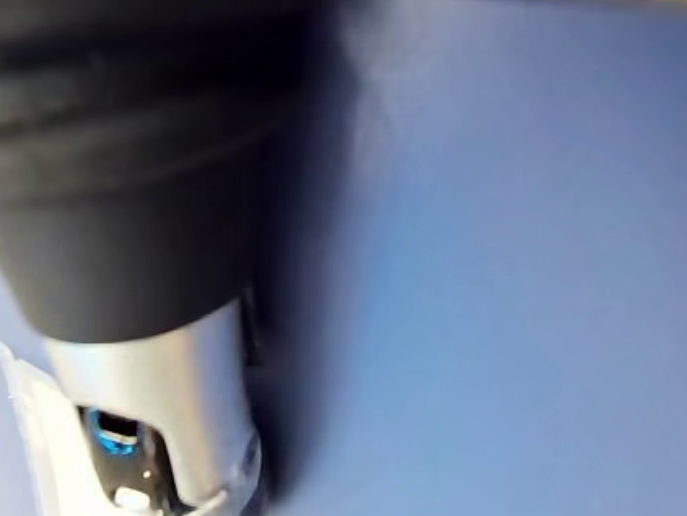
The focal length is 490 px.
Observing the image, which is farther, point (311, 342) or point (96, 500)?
point (96, 500)

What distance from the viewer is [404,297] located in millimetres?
67

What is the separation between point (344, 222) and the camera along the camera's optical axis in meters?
0.07

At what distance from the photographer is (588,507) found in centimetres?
6.7

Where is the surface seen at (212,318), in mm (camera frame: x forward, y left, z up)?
(65, 18, -8)

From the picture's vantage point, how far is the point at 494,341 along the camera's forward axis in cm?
6.4

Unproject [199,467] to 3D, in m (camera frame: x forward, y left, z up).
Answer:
(0.075, 0.022, -0.032)

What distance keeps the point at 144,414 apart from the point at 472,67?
0.06 metres

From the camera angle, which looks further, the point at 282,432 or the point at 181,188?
the point at 282,432

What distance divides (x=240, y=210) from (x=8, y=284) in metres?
0.03

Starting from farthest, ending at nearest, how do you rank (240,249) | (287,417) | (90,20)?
(287,417)
(240,249)
(90,20)

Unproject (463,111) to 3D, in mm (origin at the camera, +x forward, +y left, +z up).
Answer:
(56, -14, 17)

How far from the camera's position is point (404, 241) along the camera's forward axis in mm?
64

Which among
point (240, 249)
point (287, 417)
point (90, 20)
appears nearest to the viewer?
point (90, 20)

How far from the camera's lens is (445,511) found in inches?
3.11

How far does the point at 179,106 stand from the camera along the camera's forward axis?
0.162 ft

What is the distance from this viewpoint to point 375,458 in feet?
0.27

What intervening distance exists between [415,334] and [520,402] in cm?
1.5

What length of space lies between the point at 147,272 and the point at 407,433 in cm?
4.5

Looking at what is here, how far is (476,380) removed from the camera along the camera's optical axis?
6.7 cm

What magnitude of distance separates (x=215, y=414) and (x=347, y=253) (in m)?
0.03

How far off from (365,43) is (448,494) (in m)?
0.07

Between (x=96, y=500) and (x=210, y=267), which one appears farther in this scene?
(x=96, y=500)
